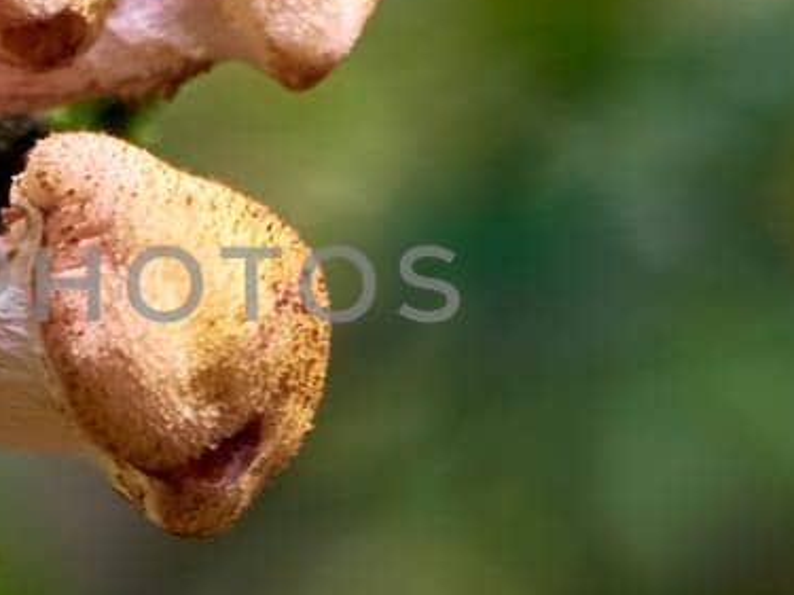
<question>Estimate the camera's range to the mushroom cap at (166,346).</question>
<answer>It's about 30.3 cm away.</answer>
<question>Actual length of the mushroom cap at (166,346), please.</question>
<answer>Approximately 2.8 cm.</answer>
